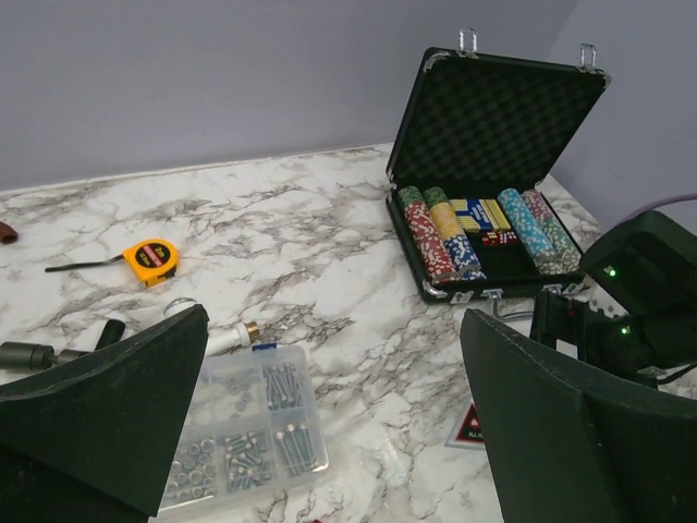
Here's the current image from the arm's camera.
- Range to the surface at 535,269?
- It's roughly 652 millimeters from the lens.
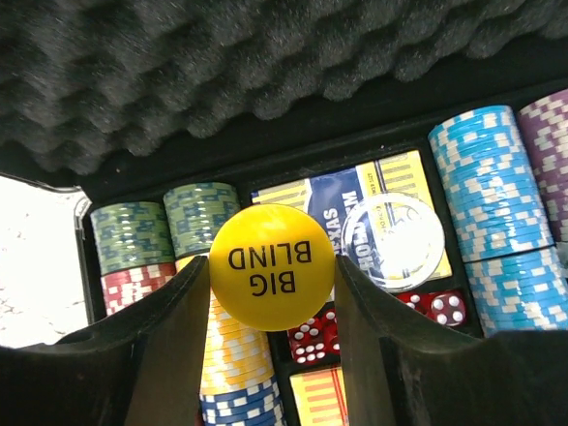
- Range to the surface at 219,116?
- It's roughly 184 millimeters from the lens.
